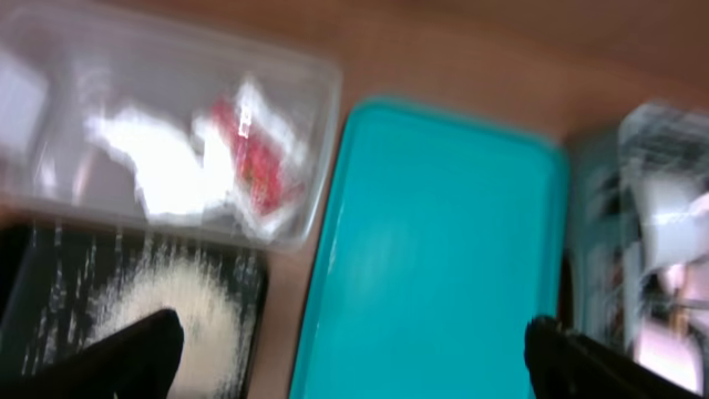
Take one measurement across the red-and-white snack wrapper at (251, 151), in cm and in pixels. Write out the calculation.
Real span ≈ 16.1 cm
Edge pixels: (217, 100), (294, 214)
Apparent span = √((294 - 217)² + (214 - 100)²) = 138 px
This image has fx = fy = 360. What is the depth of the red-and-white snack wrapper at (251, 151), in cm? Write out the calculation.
Depth = focal length · real span / apparent span = 360 · 16.1 / 138 = 42.0 cm
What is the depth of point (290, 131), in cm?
42.5
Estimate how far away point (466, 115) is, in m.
0.492
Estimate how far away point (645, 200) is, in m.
0.379
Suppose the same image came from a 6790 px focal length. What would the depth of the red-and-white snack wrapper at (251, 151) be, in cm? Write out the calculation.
Depth = focal length · real span / apparent span = 6790 · 16.1 / 138 = 792.2 cm
